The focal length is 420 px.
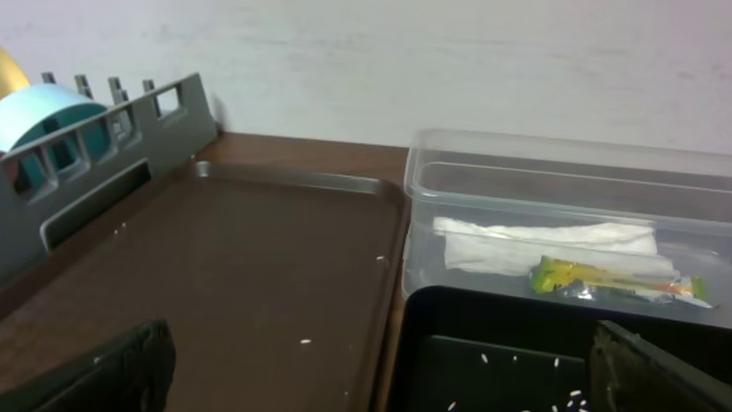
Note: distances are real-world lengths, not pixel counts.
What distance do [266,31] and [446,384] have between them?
0.497 metres

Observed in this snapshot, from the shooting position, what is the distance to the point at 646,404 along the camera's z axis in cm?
7.5

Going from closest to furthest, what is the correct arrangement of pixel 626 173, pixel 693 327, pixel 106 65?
pixel 693 327, pixel 626 173, pixel 106 65

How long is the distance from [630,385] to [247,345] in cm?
27.0

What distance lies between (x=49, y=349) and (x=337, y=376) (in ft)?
0.668

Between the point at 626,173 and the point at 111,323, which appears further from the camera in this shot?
the point at 626,173

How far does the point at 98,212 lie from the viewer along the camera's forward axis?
1.423 ft

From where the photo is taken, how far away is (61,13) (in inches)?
24.03

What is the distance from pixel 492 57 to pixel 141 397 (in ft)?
1.797

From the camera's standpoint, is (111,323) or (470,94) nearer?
(111,323)

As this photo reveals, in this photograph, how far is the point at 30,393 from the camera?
0.062 metres

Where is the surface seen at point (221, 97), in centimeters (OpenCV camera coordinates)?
(-21.6, -16.3, 63.1)

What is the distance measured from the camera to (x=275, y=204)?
1.551ft

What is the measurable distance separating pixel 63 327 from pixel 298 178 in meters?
0.278

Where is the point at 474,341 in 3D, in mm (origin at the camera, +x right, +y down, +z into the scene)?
(80, 100, 308)

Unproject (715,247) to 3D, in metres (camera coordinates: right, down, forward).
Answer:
(0.311, 0.037, 0.362)

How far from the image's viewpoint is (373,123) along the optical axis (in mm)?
608

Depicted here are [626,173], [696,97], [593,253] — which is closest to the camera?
[593,253]

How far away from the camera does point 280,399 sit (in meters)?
0.265

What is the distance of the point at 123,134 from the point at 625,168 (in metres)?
0.520

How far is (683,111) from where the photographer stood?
0.527 metres

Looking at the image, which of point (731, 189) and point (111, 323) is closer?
point (111, 323)

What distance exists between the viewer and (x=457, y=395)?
0.270 m
